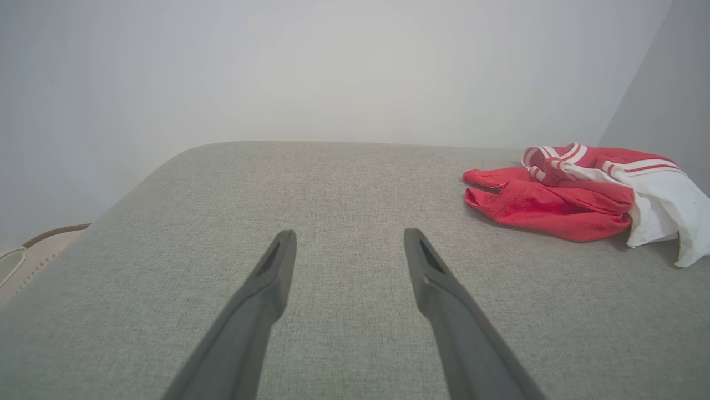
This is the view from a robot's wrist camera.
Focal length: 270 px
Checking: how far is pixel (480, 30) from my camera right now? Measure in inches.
22.8 in
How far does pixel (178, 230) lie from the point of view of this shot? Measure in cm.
29.2 cm
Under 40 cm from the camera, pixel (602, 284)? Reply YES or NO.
YES
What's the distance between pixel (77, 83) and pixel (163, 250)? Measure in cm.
64.6 cm
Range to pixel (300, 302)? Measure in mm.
223 mm
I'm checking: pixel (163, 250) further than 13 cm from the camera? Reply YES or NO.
YES
